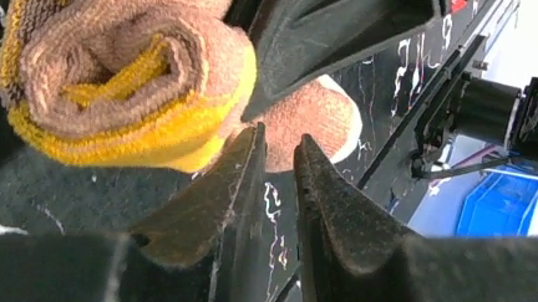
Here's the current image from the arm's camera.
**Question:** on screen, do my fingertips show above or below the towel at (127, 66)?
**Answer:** Below.

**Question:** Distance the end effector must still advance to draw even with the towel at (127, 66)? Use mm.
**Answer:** 9 millimetres.

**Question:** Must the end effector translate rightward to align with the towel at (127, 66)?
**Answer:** No.

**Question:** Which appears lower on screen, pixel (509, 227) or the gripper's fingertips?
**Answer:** Pixel (509, 227).

